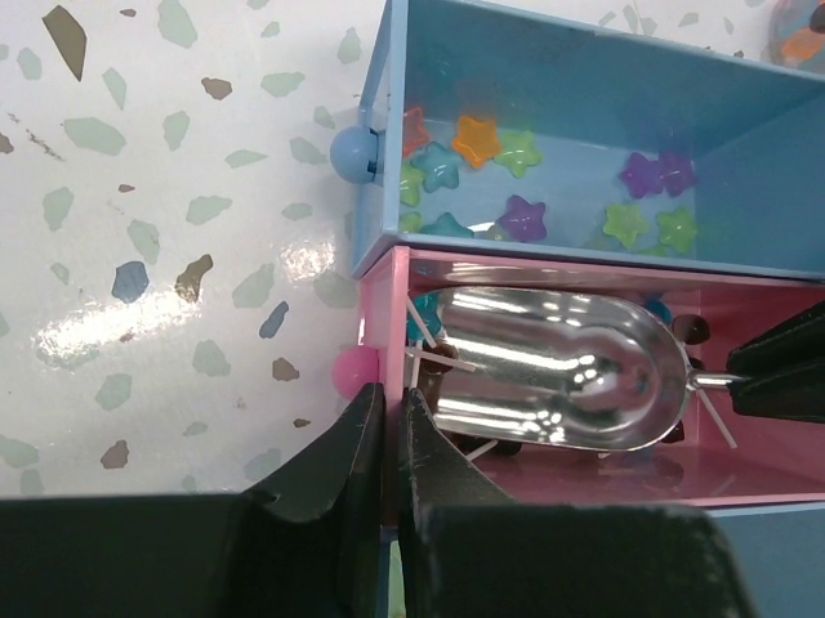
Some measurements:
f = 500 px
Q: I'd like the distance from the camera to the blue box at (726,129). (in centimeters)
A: Around 21.4 cm.
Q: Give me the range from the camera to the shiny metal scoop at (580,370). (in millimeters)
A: Around 181 mm.
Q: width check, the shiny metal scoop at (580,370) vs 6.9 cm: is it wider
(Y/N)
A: N.
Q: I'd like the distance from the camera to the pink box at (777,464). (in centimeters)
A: Around 19.0 cm.
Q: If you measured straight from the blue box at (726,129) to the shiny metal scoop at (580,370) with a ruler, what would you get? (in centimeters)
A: Around 12.8 cm.
